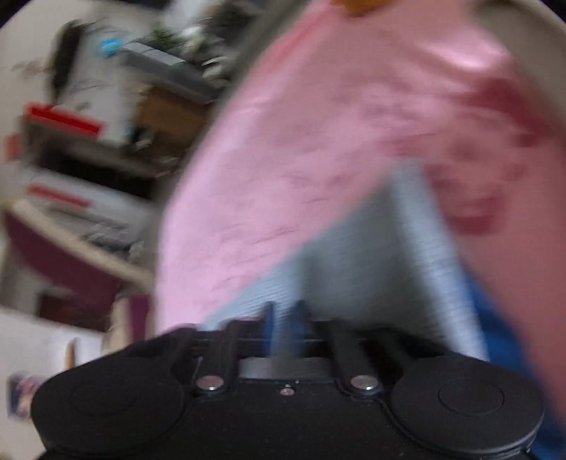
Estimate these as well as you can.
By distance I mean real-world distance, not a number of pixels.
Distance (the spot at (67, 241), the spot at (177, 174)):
2155 mm
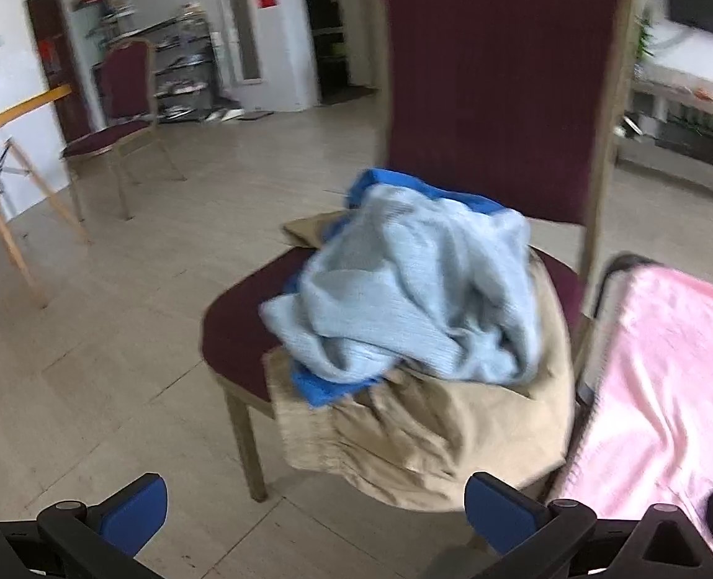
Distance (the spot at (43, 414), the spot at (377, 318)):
1085 mm
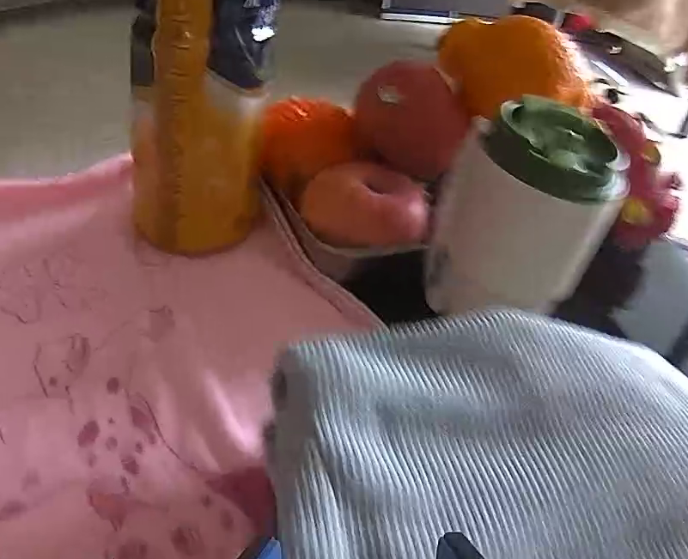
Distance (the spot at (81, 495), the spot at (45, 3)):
2254 mm
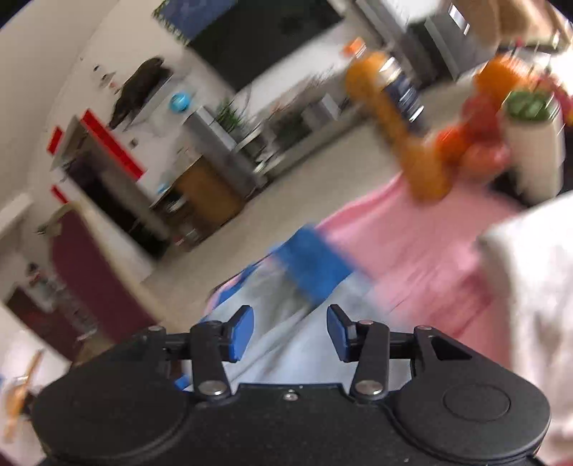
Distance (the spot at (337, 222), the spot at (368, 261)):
136 mm
